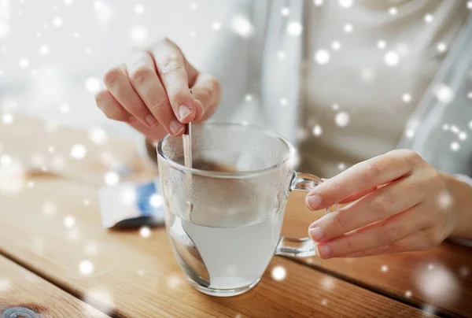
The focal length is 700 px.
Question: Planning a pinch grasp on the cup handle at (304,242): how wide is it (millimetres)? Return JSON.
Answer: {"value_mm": 38}

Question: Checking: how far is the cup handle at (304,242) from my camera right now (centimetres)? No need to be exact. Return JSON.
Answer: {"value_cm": 46}

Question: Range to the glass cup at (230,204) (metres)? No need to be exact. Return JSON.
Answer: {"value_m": 0.42}

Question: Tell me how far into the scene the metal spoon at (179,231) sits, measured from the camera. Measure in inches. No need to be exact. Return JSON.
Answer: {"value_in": 17}

